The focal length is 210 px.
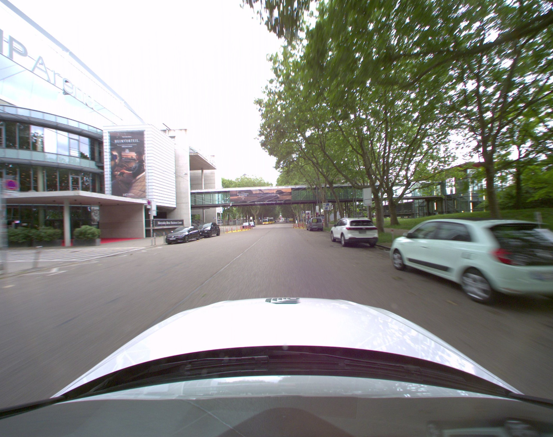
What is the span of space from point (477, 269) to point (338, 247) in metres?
7.73

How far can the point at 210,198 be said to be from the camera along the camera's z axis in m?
40.6

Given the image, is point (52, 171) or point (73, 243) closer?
point (73, 243)

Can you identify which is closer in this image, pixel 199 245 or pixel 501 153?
pixel 199 245

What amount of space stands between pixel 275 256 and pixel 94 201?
22278 millimetres

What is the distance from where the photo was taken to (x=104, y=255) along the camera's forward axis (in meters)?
13.0

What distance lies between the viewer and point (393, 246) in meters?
6.48

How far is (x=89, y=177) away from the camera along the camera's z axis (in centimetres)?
2715

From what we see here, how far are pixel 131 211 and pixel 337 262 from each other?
27.8 metres

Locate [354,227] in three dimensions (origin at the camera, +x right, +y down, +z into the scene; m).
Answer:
(4.17, 0.46, 11.17)

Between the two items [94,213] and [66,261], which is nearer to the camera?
[66,261]

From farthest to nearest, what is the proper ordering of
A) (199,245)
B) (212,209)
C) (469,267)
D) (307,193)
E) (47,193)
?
(212,209), (307,193), (47,193), (199,245), (469,267)

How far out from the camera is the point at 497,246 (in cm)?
362

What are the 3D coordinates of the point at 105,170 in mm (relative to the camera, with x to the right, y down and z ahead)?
(-22253, -6120, 27646)

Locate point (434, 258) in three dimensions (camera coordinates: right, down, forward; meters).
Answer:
(3.67, 0.92, 4.82)

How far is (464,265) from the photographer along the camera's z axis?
162 inches

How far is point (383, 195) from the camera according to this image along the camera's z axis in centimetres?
3124

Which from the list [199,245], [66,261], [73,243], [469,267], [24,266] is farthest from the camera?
[73,243]

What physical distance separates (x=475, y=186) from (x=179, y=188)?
37.5 m

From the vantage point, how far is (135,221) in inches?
1041

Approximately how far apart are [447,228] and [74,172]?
1453 inches

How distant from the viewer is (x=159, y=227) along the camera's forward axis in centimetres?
2883

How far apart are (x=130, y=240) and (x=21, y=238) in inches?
313
